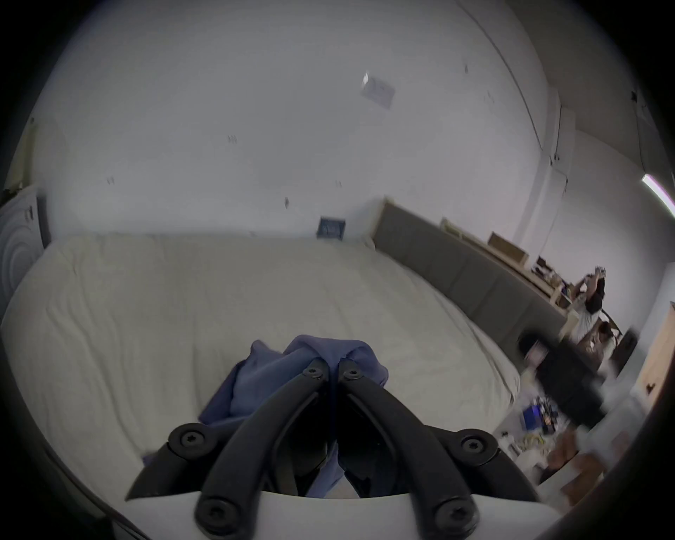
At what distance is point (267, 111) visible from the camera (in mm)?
686

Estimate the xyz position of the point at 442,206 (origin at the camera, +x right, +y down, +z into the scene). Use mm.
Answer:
(927, -567, 1559)

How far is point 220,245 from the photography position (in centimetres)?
74.8

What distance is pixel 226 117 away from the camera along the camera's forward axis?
0.62 m

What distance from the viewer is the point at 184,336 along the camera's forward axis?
350 mm

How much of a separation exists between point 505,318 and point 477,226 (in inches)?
77.80

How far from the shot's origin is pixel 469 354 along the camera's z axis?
558 mm

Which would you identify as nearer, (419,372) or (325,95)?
(419,372)

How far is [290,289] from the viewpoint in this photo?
631mm

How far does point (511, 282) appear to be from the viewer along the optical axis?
55.3 cm

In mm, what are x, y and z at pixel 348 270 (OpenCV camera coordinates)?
(45, -2, 855)

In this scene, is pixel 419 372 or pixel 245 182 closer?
pixel 419 372

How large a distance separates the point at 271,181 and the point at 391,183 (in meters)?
0.76

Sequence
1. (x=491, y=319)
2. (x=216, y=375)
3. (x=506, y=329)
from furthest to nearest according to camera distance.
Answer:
(x=491, y=319)
(x=506, y=329)
(x=216, y=375)

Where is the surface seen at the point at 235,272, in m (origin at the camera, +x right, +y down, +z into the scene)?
(-0.343, 0.006, 0.618)

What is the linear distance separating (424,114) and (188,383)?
1.70 meters

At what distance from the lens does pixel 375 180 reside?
3.763 ft

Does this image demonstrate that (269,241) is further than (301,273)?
Yes

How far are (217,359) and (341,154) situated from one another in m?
1.06

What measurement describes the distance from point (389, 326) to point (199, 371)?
529mm

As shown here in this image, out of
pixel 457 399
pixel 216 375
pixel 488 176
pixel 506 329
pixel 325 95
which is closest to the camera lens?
pixel 216 375

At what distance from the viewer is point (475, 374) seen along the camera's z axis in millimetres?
489

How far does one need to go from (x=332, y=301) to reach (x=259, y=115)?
2.868 feet
